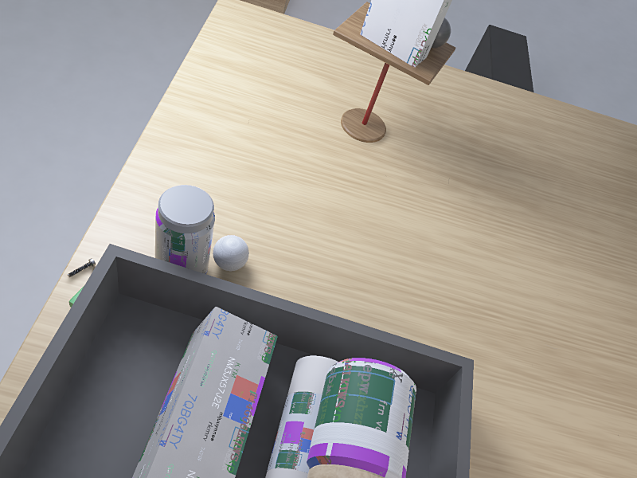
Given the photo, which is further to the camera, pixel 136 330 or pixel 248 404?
pixel 136 330

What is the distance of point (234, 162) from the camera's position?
2.605 ft

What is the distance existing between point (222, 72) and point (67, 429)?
591 millimetres

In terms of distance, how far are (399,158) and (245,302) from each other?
40.7cm

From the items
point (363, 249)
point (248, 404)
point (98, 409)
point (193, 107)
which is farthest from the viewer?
point (193, 107)

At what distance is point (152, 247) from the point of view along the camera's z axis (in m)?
0.678

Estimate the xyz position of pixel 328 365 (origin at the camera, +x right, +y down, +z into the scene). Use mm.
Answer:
(10, 127, 568)

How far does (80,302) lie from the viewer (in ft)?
1.751

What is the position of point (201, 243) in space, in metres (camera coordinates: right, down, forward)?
(-0.124, 0.005, 0.595)

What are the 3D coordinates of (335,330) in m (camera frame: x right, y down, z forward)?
(0.018, 0.095, 0.589)

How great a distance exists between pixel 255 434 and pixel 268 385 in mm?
54

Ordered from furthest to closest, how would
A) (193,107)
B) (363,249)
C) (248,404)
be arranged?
(193,107) → (363,249) → (248,404)

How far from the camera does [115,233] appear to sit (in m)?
0.677

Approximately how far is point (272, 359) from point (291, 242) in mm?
169

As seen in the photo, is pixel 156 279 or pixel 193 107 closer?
pixel 156 279

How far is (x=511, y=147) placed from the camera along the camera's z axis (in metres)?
0.966

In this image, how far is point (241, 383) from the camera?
52.1cm

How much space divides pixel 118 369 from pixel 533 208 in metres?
0.648

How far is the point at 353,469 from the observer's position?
0.443 metres

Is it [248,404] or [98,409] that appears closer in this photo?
[248,404]

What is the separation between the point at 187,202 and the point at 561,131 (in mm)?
751

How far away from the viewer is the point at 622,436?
2.204 ft

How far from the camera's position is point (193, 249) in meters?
0.597
